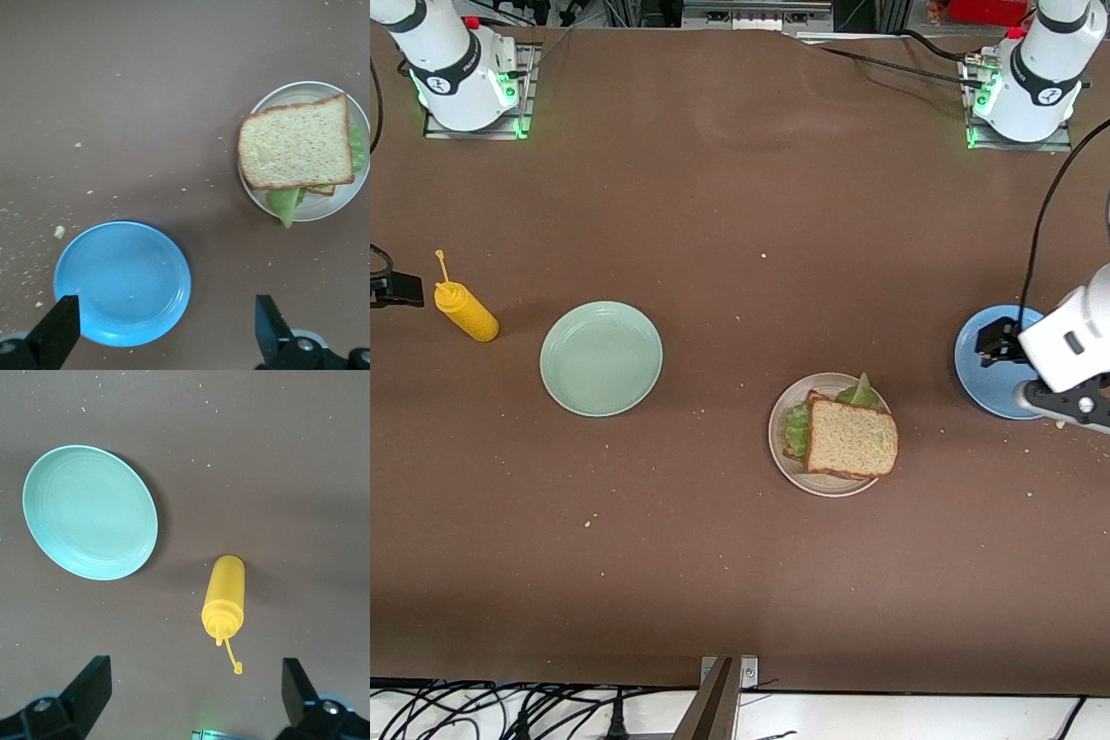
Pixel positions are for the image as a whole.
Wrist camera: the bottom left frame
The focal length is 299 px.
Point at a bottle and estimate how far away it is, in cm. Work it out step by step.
Pixel: (224, 597)
Edges: (201, 613), (243, 614)
Size in the image = sqrt((243 - 201)**2 + (614 - 613)**2) = 42 px
Actual size ~ 4.8 cm
Depth = focal length * actual size / size in the image = 299 * 4.8 / 42 = 34.2 cm
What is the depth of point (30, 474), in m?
0.409
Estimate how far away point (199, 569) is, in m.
0.472
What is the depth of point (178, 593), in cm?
49.4
